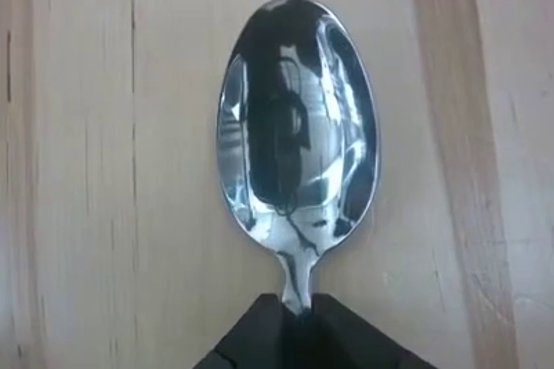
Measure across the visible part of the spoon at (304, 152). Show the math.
True size ≈ 3.3 cm
Endpoints: (217, 160), (378, 146)
Size in the image = √((378 - 217)² + (160 - 146)²) = 162 px
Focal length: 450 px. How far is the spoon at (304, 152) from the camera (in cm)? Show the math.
Distance from the camera = focal length × true size / size in the image = 450 × 3.3 / 162 = 9.2 cm
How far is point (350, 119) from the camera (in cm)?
8.9
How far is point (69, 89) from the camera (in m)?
0.11
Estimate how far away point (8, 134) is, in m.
0.11
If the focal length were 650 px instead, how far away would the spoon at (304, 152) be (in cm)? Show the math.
Distance from the camera = focal length × true size / size in the image = 650 × 3.3 / 162 = 13.2 cm
